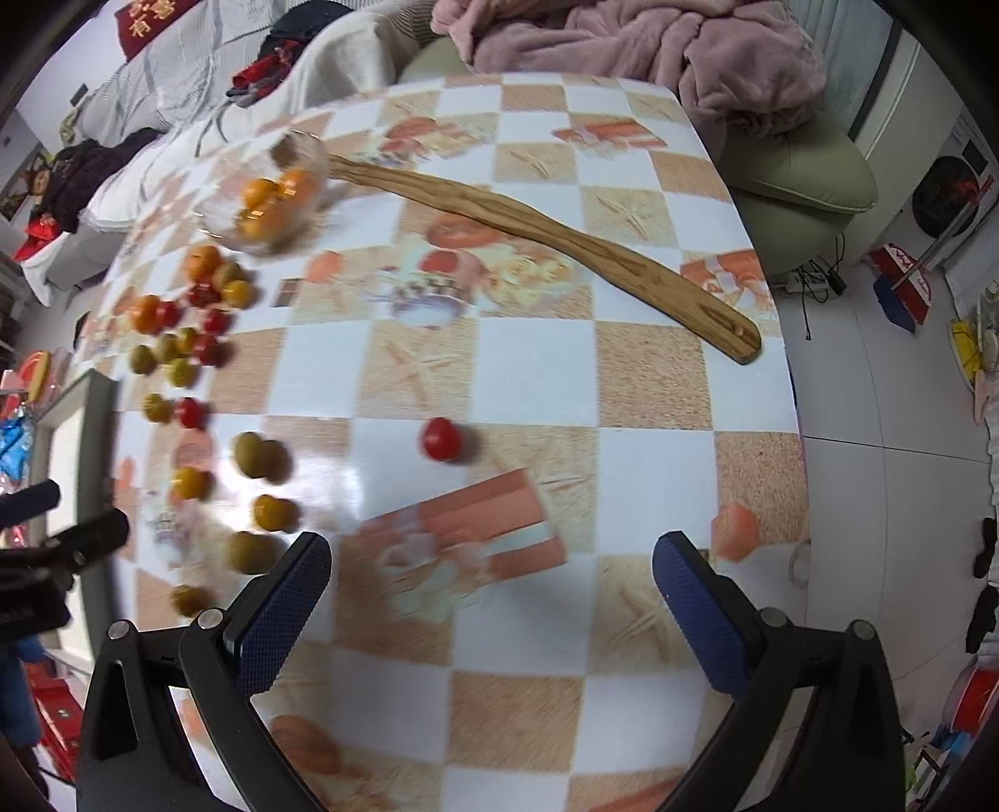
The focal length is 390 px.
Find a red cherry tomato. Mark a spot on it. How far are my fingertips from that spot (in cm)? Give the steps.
Where the fingertips would meet: pixel (493, 532), depth ~ 12.9 cm
Red cherry tomato: pixel (442, 438), depth ~ 18.1 cm
Forward = object depth - fingertip depth = 18.1 - 12.9 = 5.2 cm
Right of the fingertips ~ -2.4 cm
Down from the fingertips ~ -3.1 cm
Distance = sqrt(forward**2 + right**2 + down**2) = sqrt(5.2**2 + (-2.4)**2 + (-3.1)**2) = 6.5 cm
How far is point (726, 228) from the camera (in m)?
0.218
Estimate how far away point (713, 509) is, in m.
0.170
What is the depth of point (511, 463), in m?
0.190
